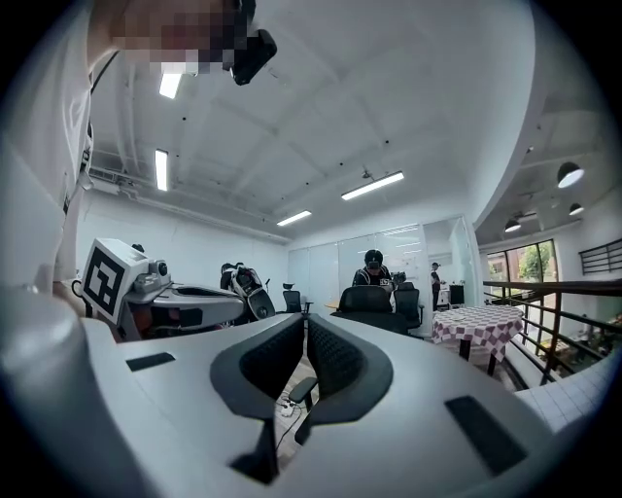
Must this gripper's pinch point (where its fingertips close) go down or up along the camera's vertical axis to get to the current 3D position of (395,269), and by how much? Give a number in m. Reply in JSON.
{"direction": "down", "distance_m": 0.508}

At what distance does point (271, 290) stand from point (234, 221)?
8.390 feet

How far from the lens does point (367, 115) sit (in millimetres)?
1848

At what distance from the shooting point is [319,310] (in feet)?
13.354

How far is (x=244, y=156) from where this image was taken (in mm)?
2723

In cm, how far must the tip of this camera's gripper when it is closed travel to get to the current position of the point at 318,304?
439.1

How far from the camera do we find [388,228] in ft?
10.589

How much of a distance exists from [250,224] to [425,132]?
16.567ft

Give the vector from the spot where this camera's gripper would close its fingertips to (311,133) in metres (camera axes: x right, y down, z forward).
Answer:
(0.029, -2.048, 2.191)

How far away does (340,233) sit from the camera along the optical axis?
4103 mm

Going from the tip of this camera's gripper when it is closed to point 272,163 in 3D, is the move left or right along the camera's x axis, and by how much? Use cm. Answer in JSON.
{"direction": "left", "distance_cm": 83.2}

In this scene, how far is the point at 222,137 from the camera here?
7.198 ft

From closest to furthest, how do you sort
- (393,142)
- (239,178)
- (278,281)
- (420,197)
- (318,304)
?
1. (393,142)
2. (420,197)
3. (239,178)
4. (318,304)
5. (278,281)

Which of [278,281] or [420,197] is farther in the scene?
[278,281]

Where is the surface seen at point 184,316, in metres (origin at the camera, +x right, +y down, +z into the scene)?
(-0.122, 0.070, 0.109)

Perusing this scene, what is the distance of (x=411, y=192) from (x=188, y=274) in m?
5.935

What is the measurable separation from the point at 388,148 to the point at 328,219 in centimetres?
256.5

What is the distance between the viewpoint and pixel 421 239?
8.861 feet

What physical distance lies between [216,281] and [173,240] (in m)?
1.632

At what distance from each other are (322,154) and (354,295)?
2830 mm

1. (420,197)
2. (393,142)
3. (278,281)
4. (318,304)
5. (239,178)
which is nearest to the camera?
(393,142)

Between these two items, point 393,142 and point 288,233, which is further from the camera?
point 288,233

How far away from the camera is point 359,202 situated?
383.1cm

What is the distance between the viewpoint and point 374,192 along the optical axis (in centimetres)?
351.9

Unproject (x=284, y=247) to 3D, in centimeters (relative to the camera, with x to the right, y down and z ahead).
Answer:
(-100.0, 11.7, 561.7)

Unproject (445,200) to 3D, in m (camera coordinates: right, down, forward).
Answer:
(2.832, -0.913, 2.382)

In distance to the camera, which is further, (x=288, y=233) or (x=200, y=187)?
(x=288, y=233)
